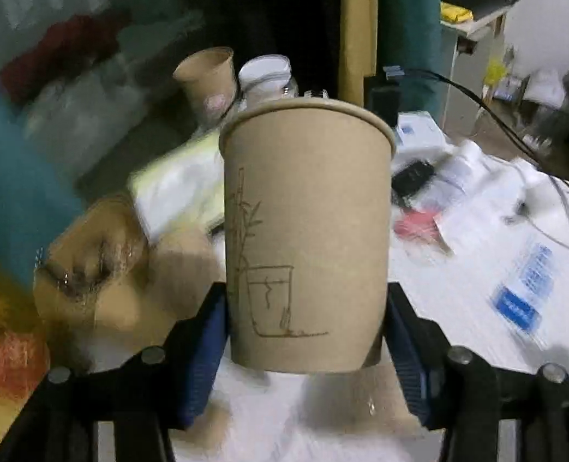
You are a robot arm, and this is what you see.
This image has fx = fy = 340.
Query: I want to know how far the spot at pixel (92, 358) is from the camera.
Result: 29.4 cm
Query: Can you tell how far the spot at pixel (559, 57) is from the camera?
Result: 119.1 cm
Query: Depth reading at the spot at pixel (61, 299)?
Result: 30.8 cm
